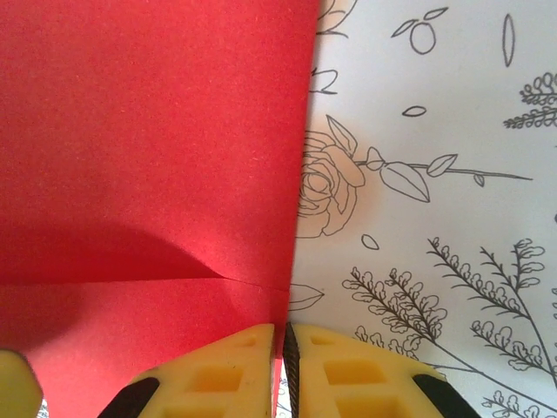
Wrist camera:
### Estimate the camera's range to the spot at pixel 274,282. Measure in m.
That's 0.087 m.

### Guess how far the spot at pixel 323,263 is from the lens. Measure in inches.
Depth: 3.3 in.

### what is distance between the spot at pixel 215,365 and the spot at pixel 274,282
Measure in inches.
approx 1.0 in

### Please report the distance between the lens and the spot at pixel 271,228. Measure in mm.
Close to 83 mm.

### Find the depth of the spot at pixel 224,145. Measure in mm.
79 mm from the camera.

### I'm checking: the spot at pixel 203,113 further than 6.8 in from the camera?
no

